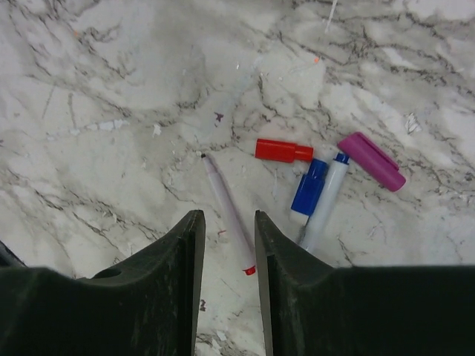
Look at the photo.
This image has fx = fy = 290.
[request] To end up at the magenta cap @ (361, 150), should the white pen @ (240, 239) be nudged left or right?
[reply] right
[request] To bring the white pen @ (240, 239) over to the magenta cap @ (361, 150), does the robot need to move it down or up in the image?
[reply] up
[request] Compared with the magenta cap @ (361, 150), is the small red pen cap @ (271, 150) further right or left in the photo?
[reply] left
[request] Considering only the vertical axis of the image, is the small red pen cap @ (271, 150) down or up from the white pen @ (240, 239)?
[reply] up
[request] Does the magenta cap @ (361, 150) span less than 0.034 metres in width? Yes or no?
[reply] yes
